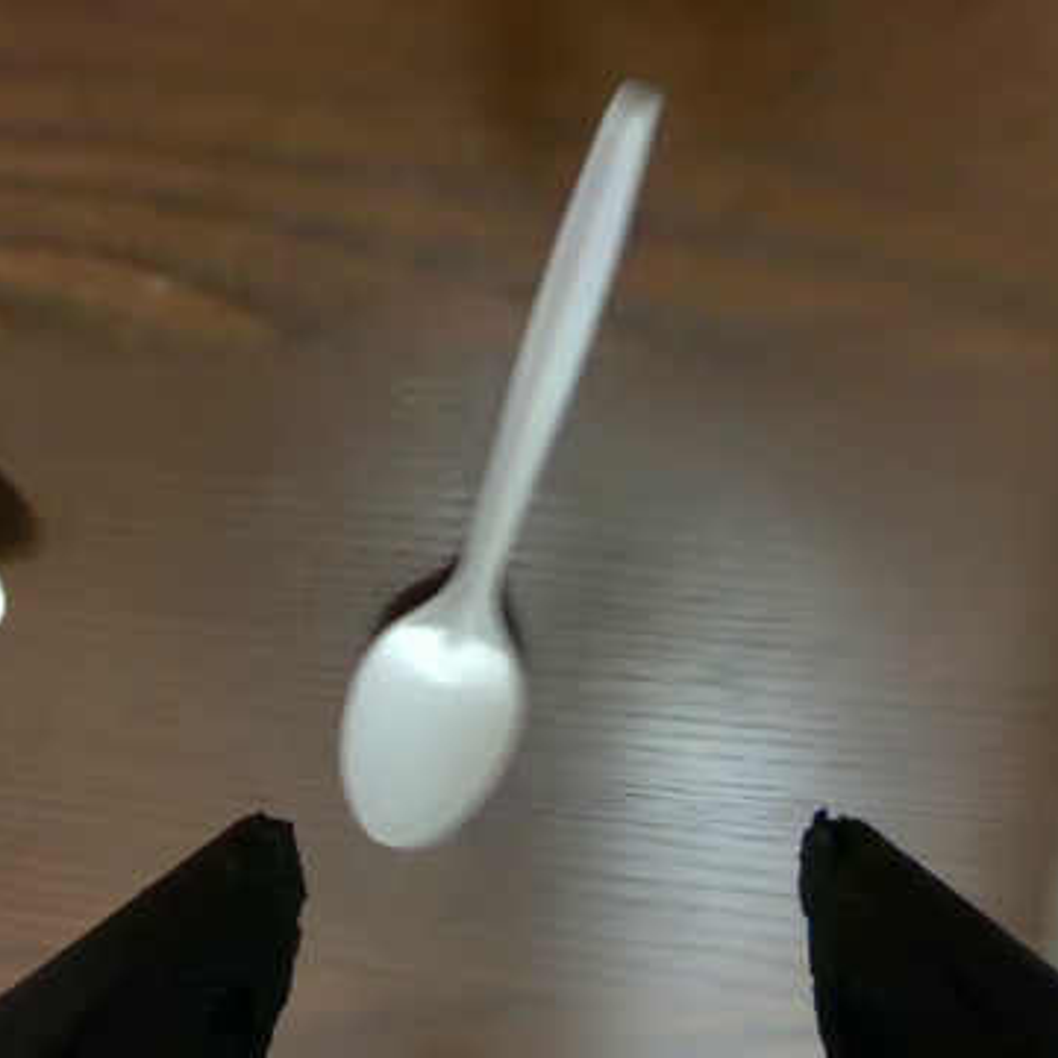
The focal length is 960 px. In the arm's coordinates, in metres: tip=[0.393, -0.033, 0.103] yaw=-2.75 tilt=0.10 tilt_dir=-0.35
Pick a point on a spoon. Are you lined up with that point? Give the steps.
Spoon: pixel (436, 692)
Where the gripper would land: (574, 486)
Offset right in the picture ≈ -0.030 m
Offset up in the picture ≈ -0.046 m
Picture right, in the arm's axes = (cos(yaw), sin(yaw)) = (cos(-2.75), sin(-2.75)) = (-0.924, -0.382)
Picture up, in the arm's axes = (-sin(yaw), cos(yaw)) = (0.382, -0.924)
Move = offset right × picture right + offset up × picture up = -0.030 × (-0.924, -0.382) + (-0.046) × (0.382, -0.924) = (0.010, 0.054) m
New position = tip + move = (0.393, -0.033) + (0.010, 0.054) = (0.403, 0.021) m
Distance to move = √(0.010² + 0.054²) = 0.055 m
Lined up (within 0.02 m)? 0.055 ≥ 0.02, so no
